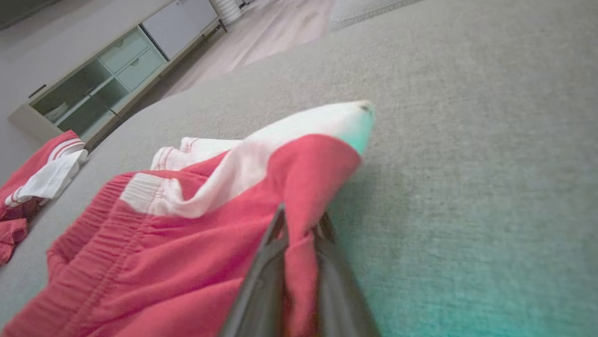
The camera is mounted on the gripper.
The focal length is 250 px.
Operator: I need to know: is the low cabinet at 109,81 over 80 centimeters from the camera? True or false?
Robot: true
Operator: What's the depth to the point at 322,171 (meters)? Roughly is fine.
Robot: 0.09
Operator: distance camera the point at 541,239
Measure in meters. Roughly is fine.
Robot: 0.07
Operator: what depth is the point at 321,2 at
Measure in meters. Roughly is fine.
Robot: 1.93
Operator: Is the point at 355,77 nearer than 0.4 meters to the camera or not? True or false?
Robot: true
